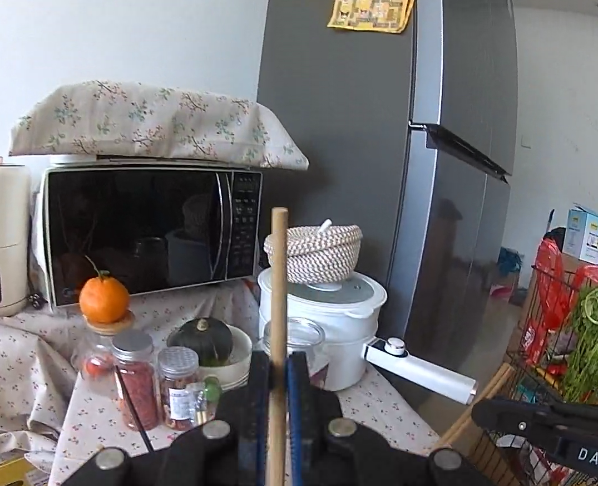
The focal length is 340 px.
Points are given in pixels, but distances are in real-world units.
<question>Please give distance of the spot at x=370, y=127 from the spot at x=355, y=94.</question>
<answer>approximately 3.8 in</answer>
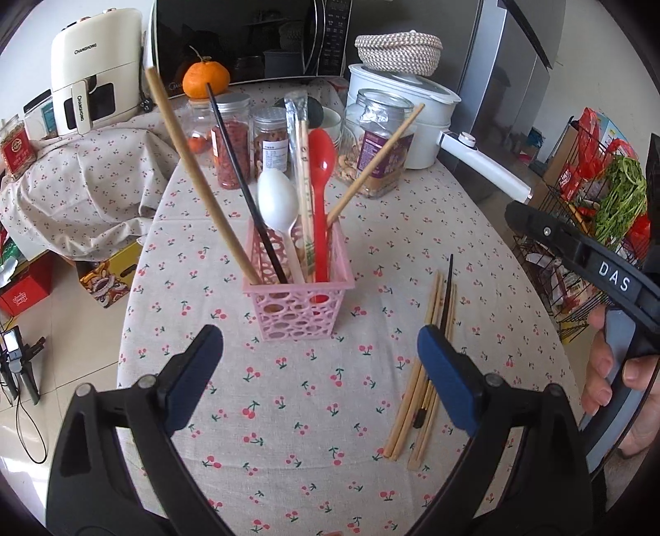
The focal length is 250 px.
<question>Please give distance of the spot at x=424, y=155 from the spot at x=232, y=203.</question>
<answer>approximately 14.4 in</answer>
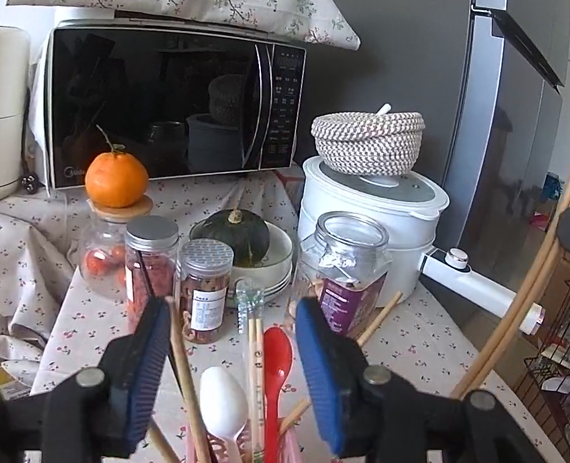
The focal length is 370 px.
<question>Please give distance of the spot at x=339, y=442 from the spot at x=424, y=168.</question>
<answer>approximately 27.1 in</answer>
